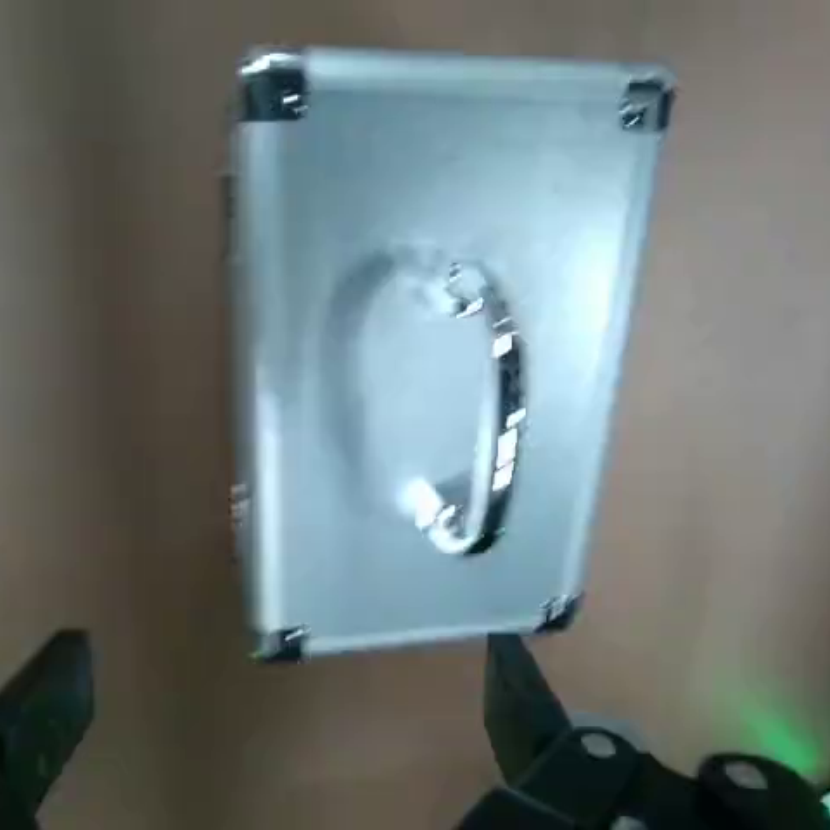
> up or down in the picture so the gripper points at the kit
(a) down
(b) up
b
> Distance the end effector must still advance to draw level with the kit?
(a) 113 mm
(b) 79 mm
a
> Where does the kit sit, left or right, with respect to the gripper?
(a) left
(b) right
b
